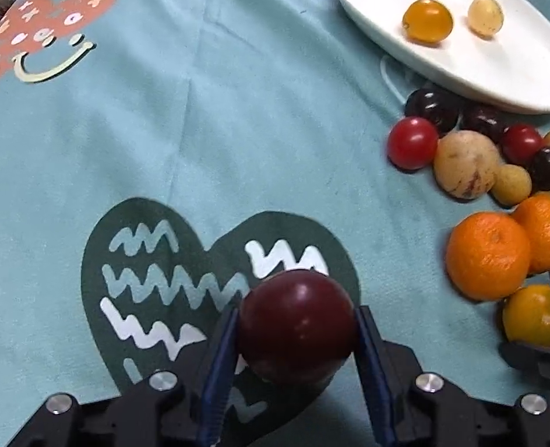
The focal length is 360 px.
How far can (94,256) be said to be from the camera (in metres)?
0.169

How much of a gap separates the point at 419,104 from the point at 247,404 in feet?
0.635

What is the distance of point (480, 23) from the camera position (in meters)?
0.246

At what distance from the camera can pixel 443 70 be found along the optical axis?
0.195 metres

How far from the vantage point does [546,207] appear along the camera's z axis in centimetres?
15.7

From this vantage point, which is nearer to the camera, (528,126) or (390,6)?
(528,126)

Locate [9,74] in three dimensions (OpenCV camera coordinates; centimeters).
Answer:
(-22.1, -12.1, 21.6)

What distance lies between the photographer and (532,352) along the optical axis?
0.428ft

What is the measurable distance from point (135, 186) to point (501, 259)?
19.1cm

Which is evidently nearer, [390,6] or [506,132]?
[506,132]

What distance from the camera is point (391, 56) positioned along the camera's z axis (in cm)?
23.8

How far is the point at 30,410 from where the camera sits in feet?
0.435

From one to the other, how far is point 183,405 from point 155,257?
10.6cm

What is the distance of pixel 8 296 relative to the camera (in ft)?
0.509

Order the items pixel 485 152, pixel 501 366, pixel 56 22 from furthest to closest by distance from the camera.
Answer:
pixel 56 22 > pixel 485 152 > pixel 501 366

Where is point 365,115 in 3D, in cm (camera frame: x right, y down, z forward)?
(5.7, -6.9, 21.7)

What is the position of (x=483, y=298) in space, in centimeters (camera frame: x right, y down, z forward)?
(10.4, 3.8, 15.5)

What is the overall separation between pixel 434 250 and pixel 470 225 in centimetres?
2.9

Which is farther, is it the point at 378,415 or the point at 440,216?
the point at 440,216

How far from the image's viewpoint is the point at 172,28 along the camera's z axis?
242 millimetres

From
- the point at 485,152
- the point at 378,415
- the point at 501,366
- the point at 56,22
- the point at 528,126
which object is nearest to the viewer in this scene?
the point at 378,415

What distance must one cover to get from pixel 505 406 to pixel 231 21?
289 millimetres

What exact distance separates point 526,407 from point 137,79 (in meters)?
0.259
